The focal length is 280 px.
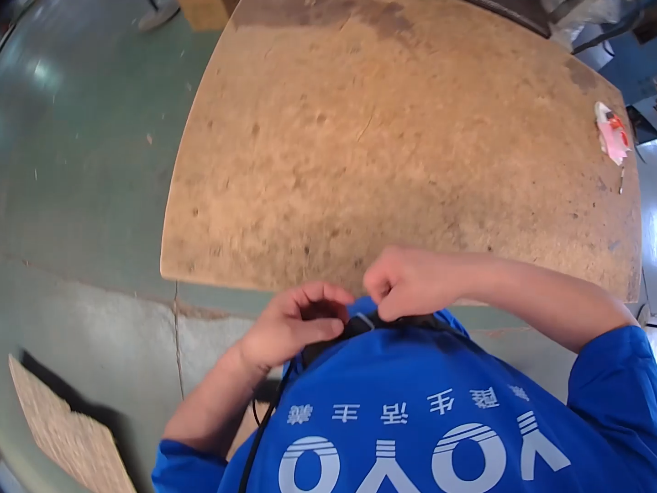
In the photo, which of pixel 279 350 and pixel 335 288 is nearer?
pixel 279 350

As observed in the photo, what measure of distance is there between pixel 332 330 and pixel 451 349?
12.9 cm

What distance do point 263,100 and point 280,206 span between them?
0.852 ft

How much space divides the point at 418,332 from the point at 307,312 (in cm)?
13.4

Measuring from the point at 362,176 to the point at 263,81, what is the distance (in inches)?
13.37

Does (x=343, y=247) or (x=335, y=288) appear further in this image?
(x=343, y=247)

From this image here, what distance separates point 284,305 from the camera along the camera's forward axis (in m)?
0.301

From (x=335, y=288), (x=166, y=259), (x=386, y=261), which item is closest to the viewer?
(x=386, y=261)

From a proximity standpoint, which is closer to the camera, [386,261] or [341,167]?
[386,261]

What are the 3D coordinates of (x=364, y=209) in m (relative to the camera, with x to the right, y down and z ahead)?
(0.073, -0.076, 0.566)

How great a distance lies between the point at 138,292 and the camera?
1.292 m

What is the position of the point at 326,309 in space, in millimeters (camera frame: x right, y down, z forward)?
(-4, 76, 333)

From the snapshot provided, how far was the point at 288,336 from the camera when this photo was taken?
0.280 m

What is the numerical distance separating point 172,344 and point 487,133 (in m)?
1.636

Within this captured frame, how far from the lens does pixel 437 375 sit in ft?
0.724

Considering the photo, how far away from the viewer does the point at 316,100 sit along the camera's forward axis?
0.576 metres

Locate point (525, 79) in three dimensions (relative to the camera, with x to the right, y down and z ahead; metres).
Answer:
(0.588, -0.527, 0.591)

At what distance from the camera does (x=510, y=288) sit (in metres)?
0.225

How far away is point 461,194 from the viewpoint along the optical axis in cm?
57.7

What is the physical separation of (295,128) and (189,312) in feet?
3.658

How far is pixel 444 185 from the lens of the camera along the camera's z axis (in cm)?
57.4

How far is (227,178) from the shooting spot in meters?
0.563

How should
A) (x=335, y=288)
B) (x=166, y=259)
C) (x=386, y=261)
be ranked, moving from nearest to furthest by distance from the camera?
(x=386, y=261)
(x=335, y=288)
(x=166, y=259)
